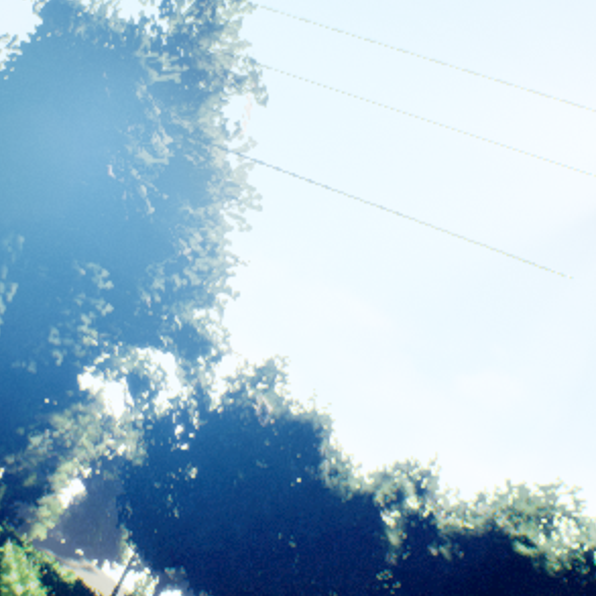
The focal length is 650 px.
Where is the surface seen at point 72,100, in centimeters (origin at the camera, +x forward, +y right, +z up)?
(2801, -1051, 913)

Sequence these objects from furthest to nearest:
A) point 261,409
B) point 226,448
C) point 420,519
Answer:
1. point 261,409
2. point 226,448
3. point 420,519

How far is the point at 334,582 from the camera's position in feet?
191

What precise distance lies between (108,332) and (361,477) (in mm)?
25576

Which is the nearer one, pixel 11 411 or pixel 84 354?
pixel 11 411

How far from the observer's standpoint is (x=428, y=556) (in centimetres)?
4753

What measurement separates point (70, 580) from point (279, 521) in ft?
56.7

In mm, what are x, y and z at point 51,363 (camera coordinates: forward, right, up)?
(38896, -15018, -3910)

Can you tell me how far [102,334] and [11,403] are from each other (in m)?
6.77

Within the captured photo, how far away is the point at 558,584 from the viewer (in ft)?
144

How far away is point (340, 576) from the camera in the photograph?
180 ft

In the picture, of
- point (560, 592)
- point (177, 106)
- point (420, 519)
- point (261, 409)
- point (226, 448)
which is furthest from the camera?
point (261, 409)

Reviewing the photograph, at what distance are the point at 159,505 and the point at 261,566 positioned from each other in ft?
29.3

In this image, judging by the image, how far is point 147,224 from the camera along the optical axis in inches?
1553

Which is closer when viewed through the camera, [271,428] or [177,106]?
[177,106]

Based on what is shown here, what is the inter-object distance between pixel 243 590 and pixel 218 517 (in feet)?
19.4

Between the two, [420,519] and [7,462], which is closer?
[7,462]

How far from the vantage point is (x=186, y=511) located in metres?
55.9

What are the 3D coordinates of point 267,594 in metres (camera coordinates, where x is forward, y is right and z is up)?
(57.44, -3.23, -22.54)

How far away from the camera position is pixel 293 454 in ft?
183

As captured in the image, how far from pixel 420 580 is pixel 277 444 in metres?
14.7

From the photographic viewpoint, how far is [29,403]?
121 ft

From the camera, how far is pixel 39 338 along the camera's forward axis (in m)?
33.4
